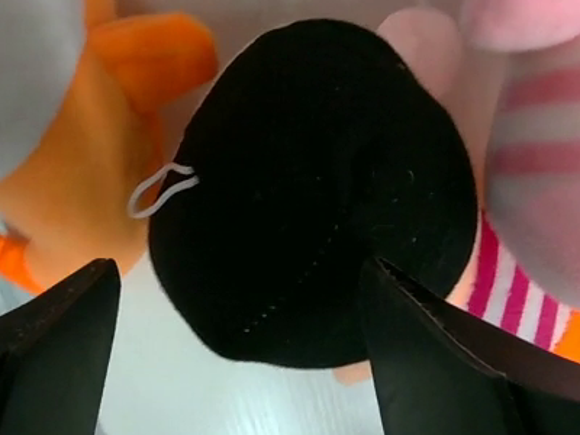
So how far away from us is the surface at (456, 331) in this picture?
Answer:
About 0.096 m
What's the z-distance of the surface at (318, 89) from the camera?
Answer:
About 0.151 m
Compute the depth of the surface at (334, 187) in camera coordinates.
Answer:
About 0.146 m
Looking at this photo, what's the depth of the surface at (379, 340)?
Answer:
About 0.130 m
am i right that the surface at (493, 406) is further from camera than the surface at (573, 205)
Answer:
No
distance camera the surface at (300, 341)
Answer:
About 0.160 m
